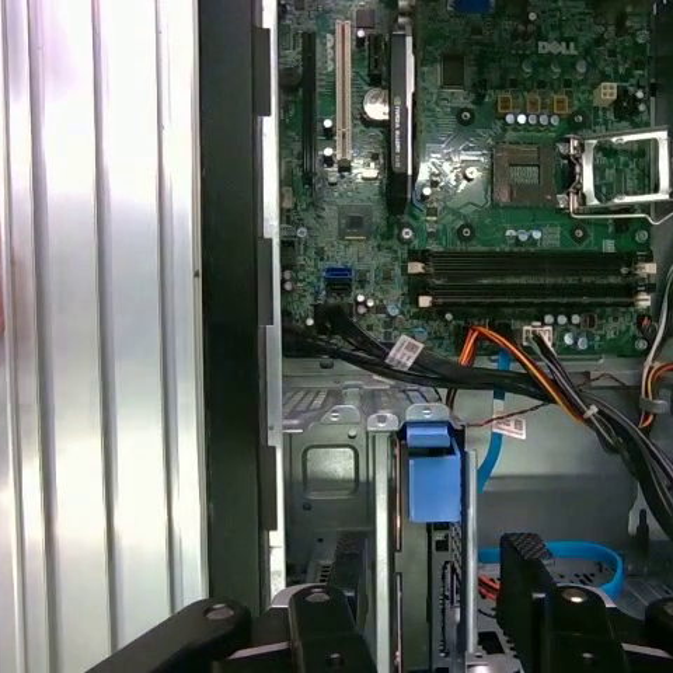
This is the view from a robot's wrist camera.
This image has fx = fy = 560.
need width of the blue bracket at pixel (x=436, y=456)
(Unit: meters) 0.020 meters
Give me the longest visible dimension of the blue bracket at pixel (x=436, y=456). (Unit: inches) 1.6 inches
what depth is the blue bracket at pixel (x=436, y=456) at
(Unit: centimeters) 22.3 centimeters
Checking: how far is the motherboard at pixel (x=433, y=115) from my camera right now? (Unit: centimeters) 35.9 centimeters
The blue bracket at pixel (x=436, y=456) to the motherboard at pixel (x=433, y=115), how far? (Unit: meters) 0.236 meters
